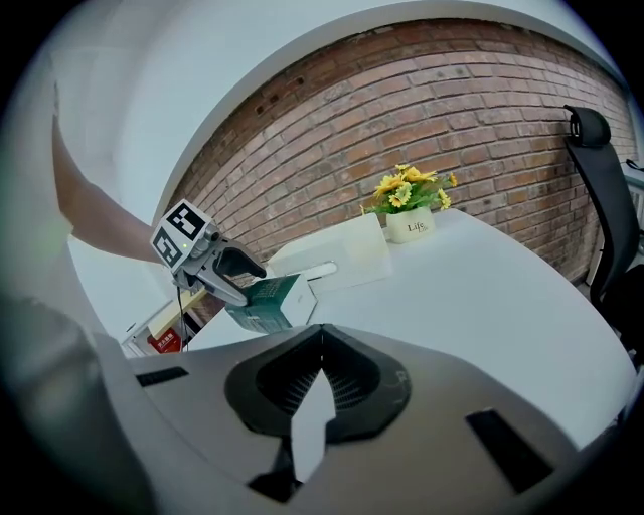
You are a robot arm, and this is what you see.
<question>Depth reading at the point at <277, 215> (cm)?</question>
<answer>63.1cm or so.</answer>
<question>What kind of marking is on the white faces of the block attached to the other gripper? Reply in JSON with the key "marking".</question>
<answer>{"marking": "black-and-white square marker patterns"}</answer>
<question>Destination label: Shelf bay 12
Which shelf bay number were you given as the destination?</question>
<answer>The destination is shelf bay 12.</answer>
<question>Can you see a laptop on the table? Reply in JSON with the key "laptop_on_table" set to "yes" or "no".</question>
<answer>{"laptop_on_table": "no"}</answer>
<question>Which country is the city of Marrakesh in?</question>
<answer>Marrakesh is in Morocco.</answer>
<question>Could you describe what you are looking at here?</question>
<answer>A wide-angle view shows a white table by a curved-looking wall, with a potted plant, a chair off to the right, and someone's arm near a gripper that is at a box.</answer>
